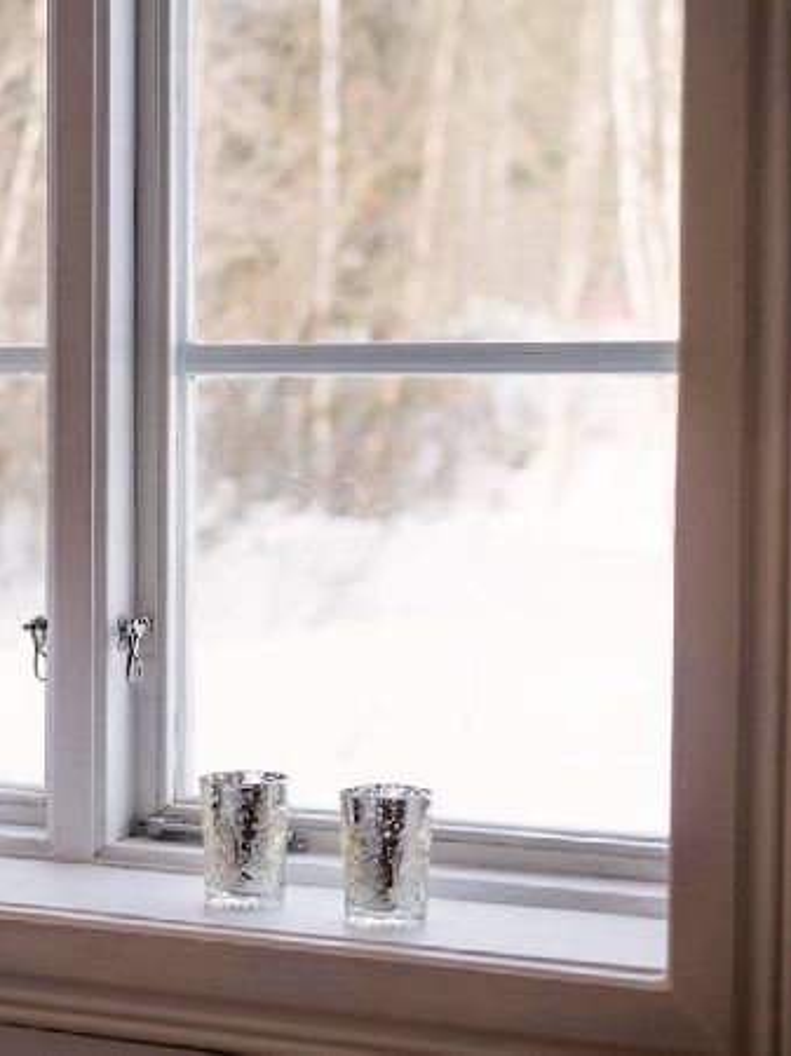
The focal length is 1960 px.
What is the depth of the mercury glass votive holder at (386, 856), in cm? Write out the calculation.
Endpoints: (386, 782), (386, 930)
True size ≈ 11.7 cm
Size in the image = 930 - 782 = 148 px
Distance = focal length × true size / size in the image = 1960 × 11.7 / 148 = 154.9 cm
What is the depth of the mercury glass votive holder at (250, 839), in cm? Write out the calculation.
Endpoints: (244, 769), (247, 910)
True size ≈ 11.5 cm
Size in the image = √((247 - 244)² + (910 - 769)²) = 141 px
Distance = focal length × true size / size in the image = 1960 × 11.5 / 141 = 159.9 cm
